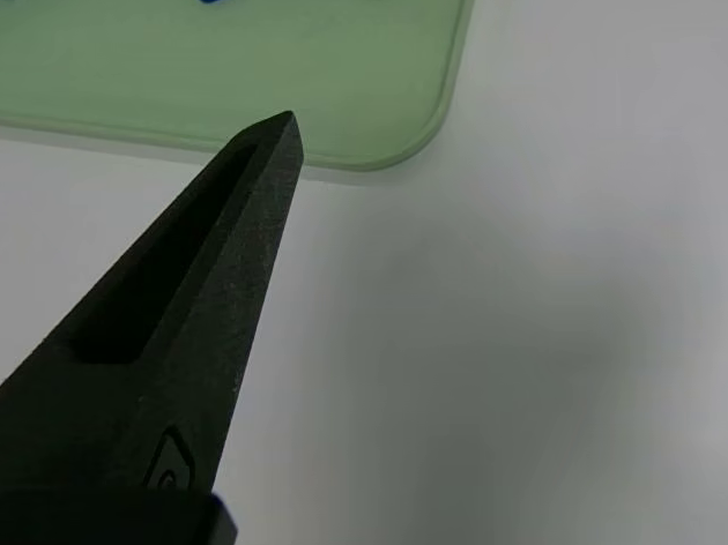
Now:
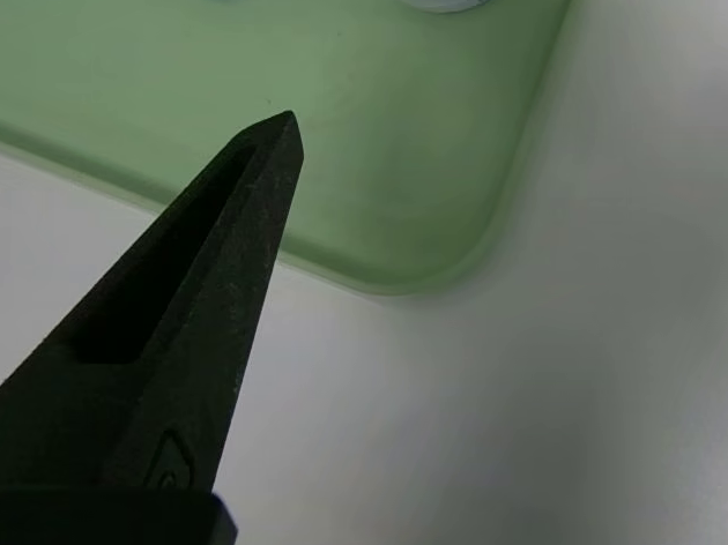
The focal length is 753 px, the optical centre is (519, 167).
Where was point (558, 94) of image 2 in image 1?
[474, 28]
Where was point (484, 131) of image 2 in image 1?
[425, 57]
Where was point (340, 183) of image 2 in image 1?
[322, 109]
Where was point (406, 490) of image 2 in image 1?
[401, 310]
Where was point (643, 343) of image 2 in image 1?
[560, 173]
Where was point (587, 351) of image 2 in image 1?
[522, 187]
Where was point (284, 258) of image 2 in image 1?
hidden
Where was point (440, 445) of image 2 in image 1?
[423, 273]
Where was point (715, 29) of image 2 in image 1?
out of view
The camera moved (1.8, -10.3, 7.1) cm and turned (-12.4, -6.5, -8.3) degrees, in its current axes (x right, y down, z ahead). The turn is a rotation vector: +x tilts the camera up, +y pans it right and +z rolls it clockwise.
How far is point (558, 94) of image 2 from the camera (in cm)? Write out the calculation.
Same point in image 1: (474, 28)
Lens distortion: small
With the camera's turn undone = (474, 28) rotated by (12.4, 6.5, 8.3) degrees = (594, -149)
Disparity in y = -149 - 94 = -243 px
Pixels from centre = -149 - 167 = -316 px
Depth = (focal length * move down - pixels from centre * move ahead) / disparity = (753 * (-10.3) - (-316) * 7.1) / (-243) = (-7755.9 - (-2243.6)) / (-243) = -5512.3 / (-243) = 22.7 cm
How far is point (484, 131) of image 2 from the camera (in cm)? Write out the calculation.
Same point in image 1: (425, 57)
Lens distortion: small
With the camera's turn undone = (425, 57) rotated by (12.4, 6.5, 8.3) degrees = (538, -123)
Disparity in y = -123 - 131 = -254 px
Pixels from centre = -123 - 167 = -290 px
Depth = (focal length * move down - pixels from centre * move ahead) / disparity = (753 * (-10.3) - (-290) * 7.1) / (-254) = (-7755.9 - (-2059)) / (-254) = -5696.9 / (-254) = 22.4 cm
